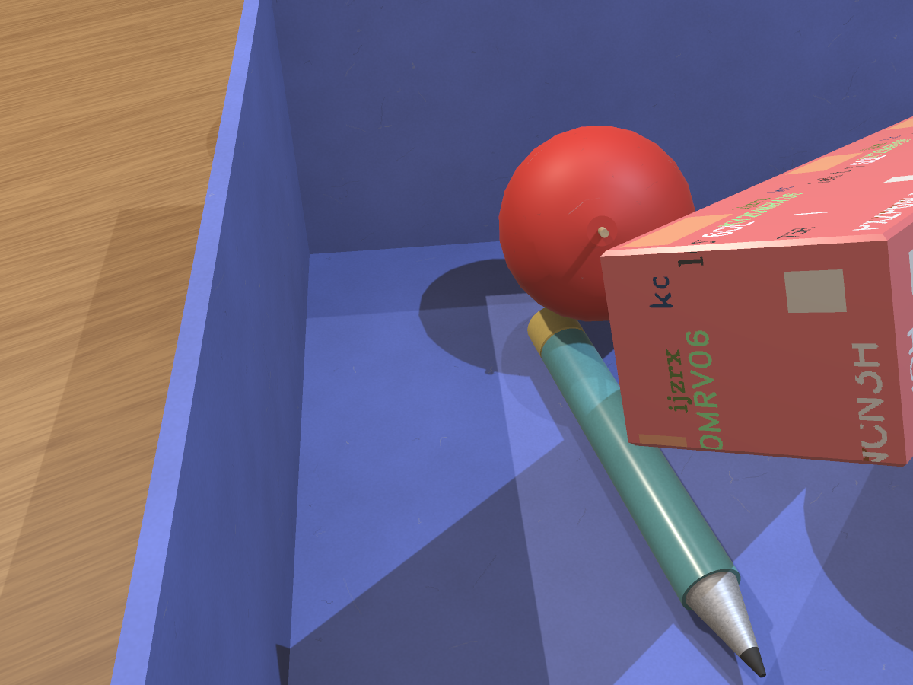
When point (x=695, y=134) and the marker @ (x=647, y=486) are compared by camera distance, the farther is point (x=695, y=134).
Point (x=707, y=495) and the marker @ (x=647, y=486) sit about 0.029 m from each other.
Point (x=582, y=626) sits 0.273 m from the camera.
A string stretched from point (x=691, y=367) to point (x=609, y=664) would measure 0.134 m.
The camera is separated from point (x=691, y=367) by 0.157 m.
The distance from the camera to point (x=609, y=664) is 0.264 m.
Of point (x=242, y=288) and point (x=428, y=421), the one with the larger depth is point (x=428, y=421).
